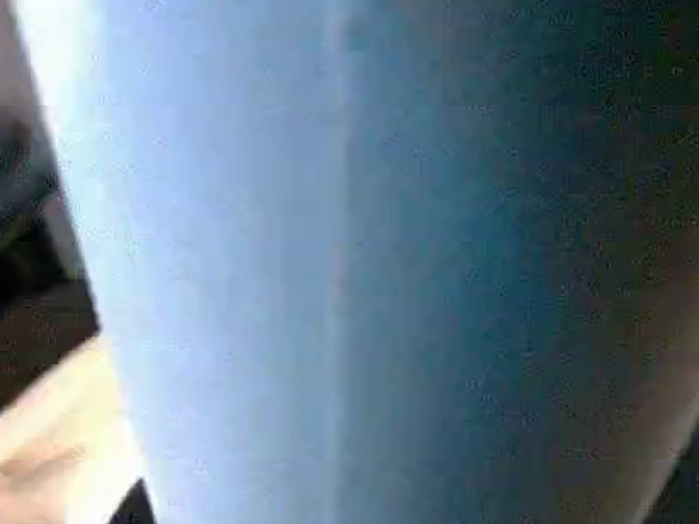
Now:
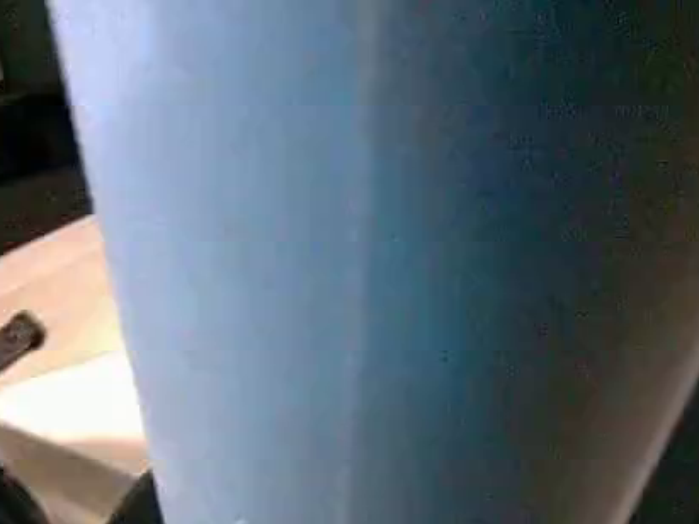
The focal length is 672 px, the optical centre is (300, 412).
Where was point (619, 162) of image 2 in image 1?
on the gripper
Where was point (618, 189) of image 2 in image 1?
on the gripper
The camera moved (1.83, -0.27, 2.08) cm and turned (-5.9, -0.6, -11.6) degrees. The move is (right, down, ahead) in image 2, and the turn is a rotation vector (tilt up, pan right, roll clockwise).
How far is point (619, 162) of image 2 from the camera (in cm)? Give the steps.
Match in image 1: it moves with the camera, so can't triangulate
Depth ≈ 3.6 cm
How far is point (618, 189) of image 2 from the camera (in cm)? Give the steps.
Match in image 1: it moves with the camera, so can't triangulate
Depth ≈ 3.7 cm
